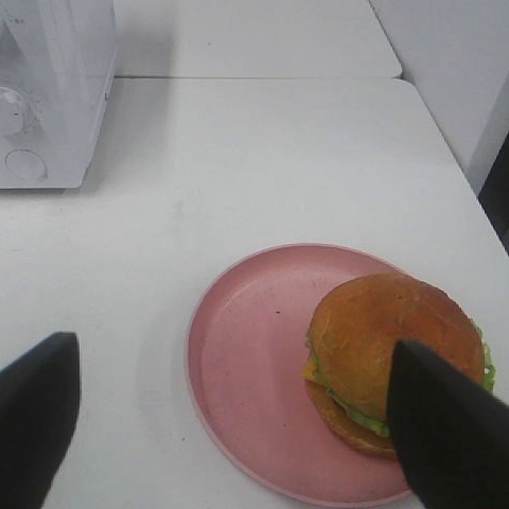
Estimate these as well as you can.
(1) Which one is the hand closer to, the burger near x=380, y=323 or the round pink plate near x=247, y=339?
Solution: burger
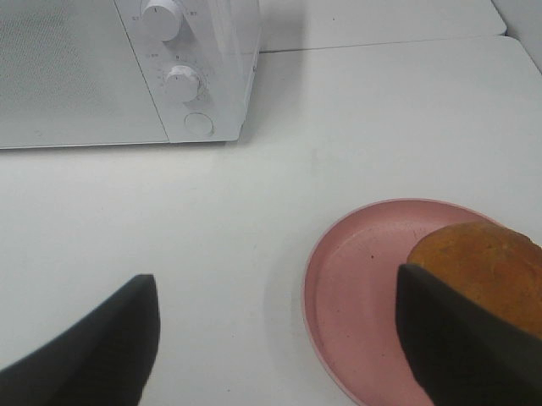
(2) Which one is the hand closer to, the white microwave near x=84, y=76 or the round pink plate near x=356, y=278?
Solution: round pink plate
